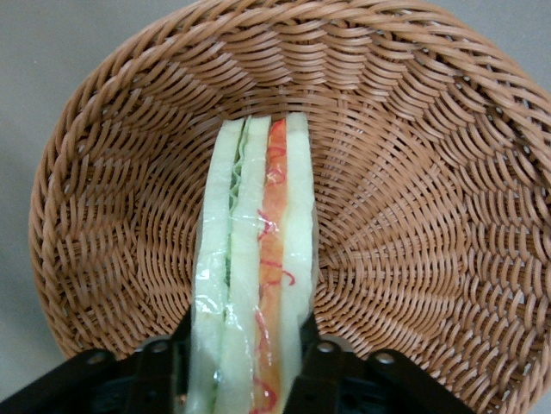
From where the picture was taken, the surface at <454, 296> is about 22 centimetres away.
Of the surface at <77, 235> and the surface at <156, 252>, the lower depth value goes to the surface at <77, 235>.
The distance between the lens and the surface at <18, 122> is 22 centimetres.
